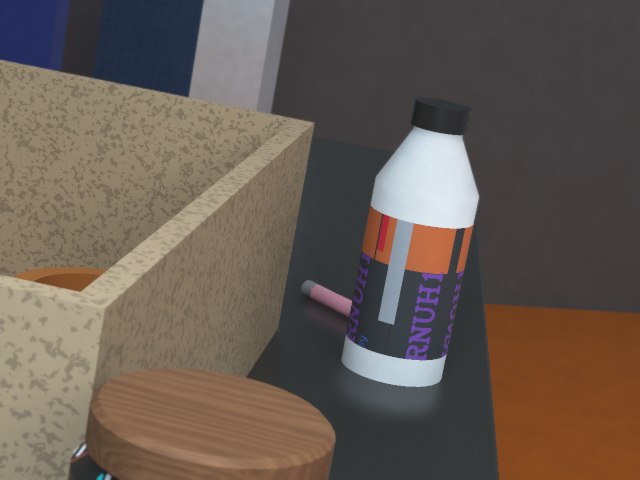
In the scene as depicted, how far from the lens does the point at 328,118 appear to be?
128.53 inches

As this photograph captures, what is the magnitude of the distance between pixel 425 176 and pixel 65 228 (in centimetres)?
21.3

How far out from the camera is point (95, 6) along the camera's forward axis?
9.867 ft

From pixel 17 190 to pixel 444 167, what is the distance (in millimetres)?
246

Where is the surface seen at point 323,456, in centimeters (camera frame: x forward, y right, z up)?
(40.2, 0.1, -5.8)

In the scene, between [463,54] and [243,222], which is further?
[463,54]

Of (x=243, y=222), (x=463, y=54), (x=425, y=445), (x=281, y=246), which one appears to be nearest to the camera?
(x=243, y=222)

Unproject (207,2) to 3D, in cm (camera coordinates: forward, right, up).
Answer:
(184.8, -13.9, 29.4)

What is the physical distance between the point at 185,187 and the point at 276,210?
3.94 inches

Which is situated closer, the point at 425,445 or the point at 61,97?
the point at 425,445

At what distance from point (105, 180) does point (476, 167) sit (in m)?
2.649

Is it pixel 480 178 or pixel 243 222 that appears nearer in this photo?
pixel 243 222

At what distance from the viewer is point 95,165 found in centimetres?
83.3

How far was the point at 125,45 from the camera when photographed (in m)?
2.868

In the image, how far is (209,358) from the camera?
2.085ft

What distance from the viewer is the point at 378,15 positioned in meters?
3.238

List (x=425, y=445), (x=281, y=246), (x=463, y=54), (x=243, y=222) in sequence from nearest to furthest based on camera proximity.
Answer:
(x=243, y=222), (x=425, y=445), (x=281, y=246), (x=463, y=54)

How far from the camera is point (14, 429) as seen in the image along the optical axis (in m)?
0.446

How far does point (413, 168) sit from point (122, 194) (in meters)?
0.171

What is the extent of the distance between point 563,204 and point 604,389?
24.56 inches

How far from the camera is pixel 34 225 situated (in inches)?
33.29

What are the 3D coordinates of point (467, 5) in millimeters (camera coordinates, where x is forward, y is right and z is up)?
(3309, 327, 519)

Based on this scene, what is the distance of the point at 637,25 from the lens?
11.427 ft
